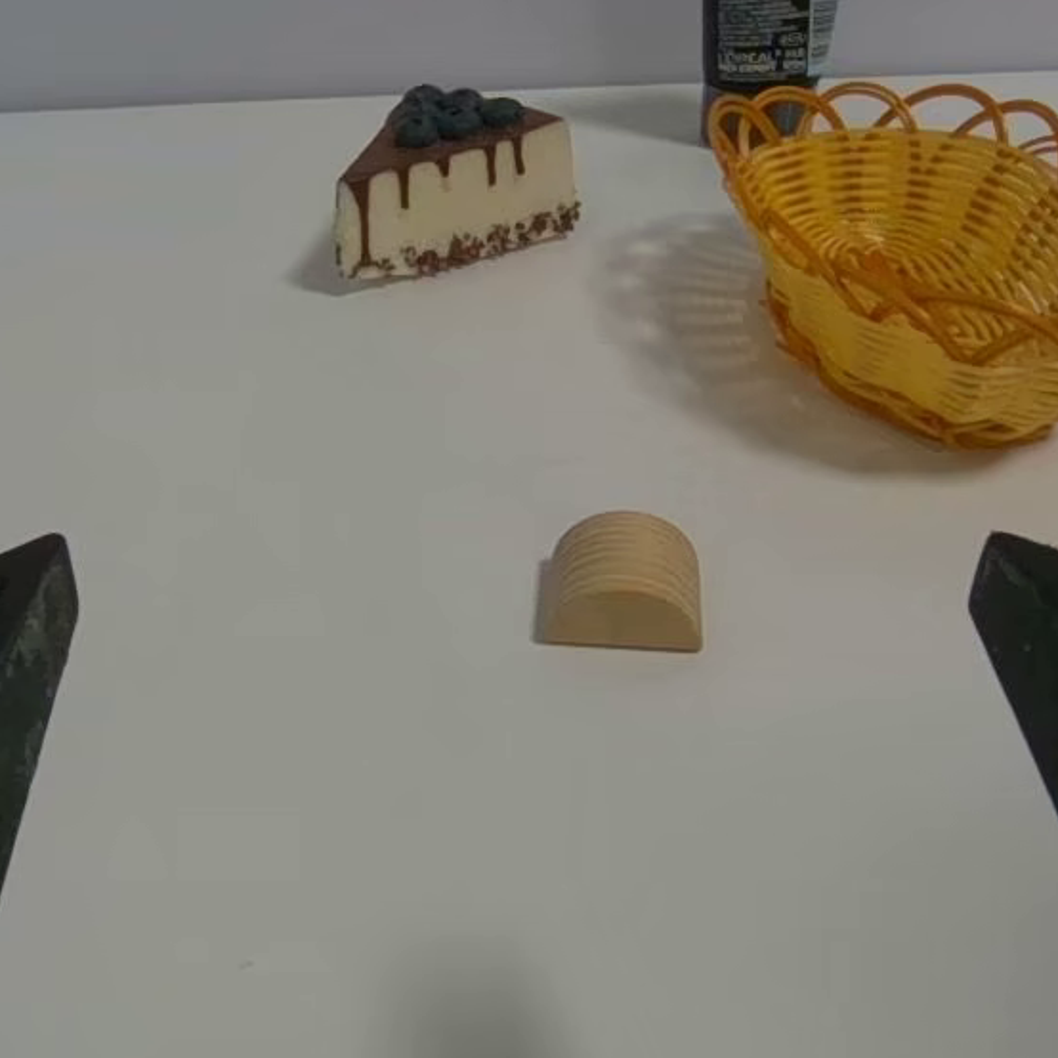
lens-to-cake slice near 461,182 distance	42.6 centimetres
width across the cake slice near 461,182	6.1 centimetres
